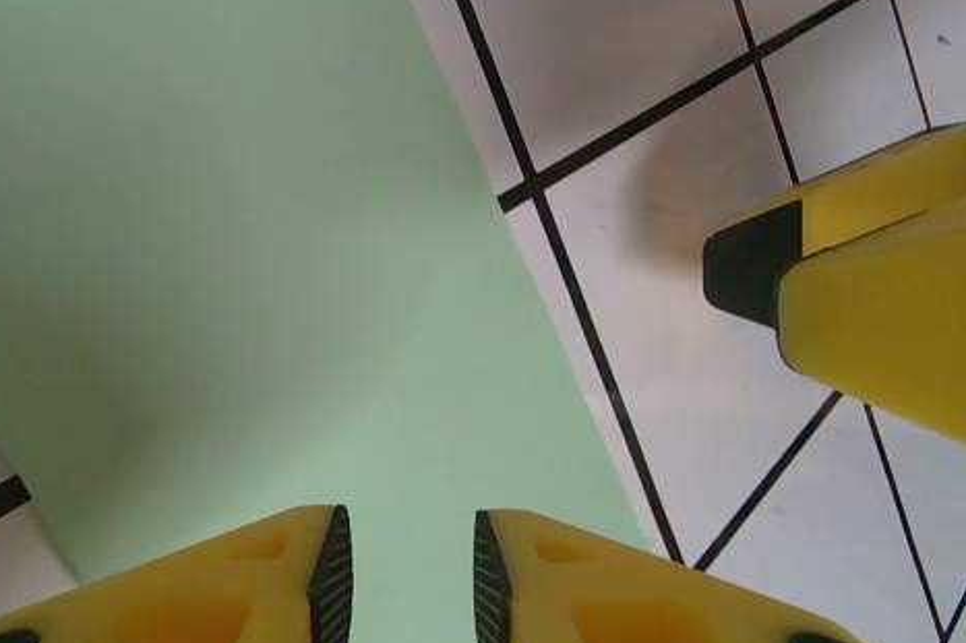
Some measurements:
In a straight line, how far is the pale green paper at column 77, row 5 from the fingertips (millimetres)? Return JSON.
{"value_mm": 88}
